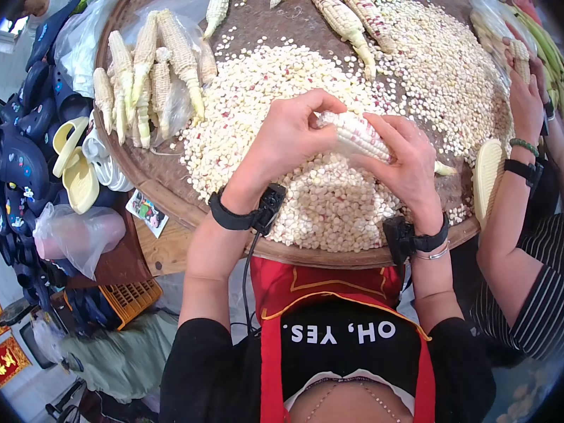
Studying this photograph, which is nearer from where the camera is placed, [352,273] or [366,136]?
[366,136]

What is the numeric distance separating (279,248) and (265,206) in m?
0.094

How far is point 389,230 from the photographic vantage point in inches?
11.21

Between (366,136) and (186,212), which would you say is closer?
(366,136)

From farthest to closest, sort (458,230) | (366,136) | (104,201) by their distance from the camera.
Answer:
(104,201), (458,230), (366,136)

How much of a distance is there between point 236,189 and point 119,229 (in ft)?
1.238

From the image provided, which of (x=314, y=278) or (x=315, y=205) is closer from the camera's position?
(x=315, y=205)

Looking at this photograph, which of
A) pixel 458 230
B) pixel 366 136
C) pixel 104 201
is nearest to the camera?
pixel 366 136

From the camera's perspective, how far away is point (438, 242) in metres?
0.233

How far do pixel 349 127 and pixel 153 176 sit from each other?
1.135 ft

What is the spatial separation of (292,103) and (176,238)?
363 mm

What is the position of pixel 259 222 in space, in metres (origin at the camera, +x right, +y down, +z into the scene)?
(-0.030, 0.015, 0.279)

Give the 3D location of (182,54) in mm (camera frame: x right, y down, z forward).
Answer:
(-167, -265, 264)

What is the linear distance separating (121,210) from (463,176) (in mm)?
747

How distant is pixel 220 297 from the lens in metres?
0.270

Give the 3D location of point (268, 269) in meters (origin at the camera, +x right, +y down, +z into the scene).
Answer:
(-0.029, 0.123, 0.446)

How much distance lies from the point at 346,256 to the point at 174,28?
1.613 ft

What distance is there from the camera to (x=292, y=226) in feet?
1.104

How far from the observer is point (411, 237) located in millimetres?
255

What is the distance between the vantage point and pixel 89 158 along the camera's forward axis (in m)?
0.312

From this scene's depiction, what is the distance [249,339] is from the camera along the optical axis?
237 millimetres

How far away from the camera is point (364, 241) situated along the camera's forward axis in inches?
13.29

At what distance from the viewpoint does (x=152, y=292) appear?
102.3 centimetres
